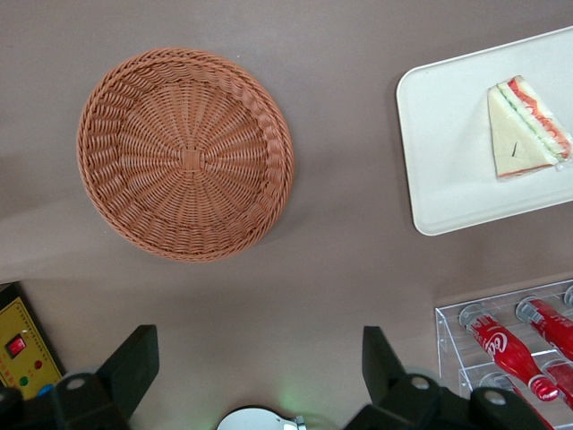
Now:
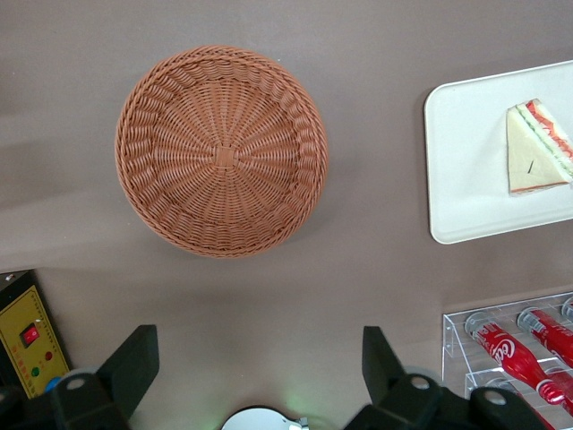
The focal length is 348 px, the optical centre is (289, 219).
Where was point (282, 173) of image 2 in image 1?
[251, 172]
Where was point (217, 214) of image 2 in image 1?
[190, 218]
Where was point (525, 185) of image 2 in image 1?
[511, 170]
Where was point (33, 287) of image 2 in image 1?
[18, 298]
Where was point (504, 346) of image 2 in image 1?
[496, 340]
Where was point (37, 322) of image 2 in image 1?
[23, 332]
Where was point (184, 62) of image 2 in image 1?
[136, 67]
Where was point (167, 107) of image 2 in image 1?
[129, 114]
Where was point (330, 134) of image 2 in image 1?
[299, 129]
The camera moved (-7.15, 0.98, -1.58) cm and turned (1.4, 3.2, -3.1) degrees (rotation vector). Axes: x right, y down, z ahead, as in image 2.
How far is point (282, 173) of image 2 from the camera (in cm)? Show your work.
In image 1: (251, 172)
Lens distortion: small
With the camera's turn undone = (251, 172) rotated by (-1.4, -3.2, 3.1) degrees = (234, 178)
Parallax in x = 234 - 282 = -48 px
Pixels from centre = 234 - 289 = -55 px
Depth = (focal length * move right - pixels from centre * move ahead) / parallax = (348 * (-7.15) - (-55) * (-1.58)) / (-48) = (-2488.2 - 86.9) / (-48) = -2575.1 / (-48) = 53.6 cm
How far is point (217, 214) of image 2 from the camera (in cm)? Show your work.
In image 1: (190, 218)
Lens distortion: small
With the camera's turn undone = (190, 218) rotated by (-1.4, -3.2, 3.1) degrees = (169, 221)
Parallax in x = 169 - 217 = -48 px
Pixels from centre = 169 - 289 = -120 px
Depth = (focal length * move right - pixels from centre * move ahead) / parallax = (348 * (-7.15) - (-120) * (-1.58)) / (-48) = (-2488.2 - 189.6) / (-48) = -2677.8 / (-48) = 55.8 cm
